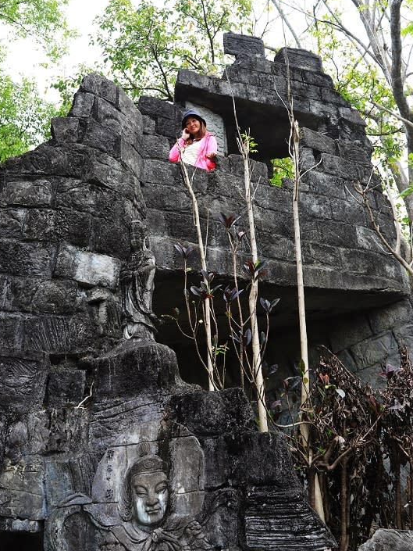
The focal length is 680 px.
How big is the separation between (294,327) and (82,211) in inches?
118

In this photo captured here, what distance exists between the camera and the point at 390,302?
6.71m

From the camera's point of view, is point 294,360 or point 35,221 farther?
point 294,360

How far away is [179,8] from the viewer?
11560mm

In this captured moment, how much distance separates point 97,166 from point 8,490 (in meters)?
2.33

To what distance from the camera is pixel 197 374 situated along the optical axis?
736cm

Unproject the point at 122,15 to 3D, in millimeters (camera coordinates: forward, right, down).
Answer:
(11652, -1444, -4452)

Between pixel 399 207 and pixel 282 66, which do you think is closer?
pixel 282 66

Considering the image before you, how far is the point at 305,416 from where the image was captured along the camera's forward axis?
4679 millimetres

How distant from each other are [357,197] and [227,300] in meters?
2.84

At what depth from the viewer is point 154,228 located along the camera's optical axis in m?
5.57

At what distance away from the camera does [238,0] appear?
11812mm

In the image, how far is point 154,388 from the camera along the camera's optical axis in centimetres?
381

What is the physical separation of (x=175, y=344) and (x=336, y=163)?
2.52 m

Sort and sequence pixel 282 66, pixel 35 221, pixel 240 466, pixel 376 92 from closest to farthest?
pixel 240 466
pixel 35 221
pixel 282 66
pixel 376 92

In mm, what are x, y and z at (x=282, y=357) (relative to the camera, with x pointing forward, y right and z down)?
(6983, 779, 843)

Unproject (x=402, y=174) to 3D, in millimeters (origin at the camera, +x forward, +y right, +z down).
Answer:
(9774, 2822, -1450)

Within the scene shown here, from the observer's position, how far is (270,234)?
618 centimetres

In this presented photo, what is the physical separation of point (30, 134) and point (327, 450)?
885 cm

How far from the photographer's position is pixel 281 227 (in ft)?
20.6

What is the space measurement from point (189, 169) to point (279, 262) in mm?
1145

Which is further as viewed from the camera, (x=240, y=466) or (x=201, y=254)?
(x=201, y=254)

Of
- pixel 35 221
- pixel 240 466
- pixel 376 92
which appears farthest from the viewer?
pixel 376 92
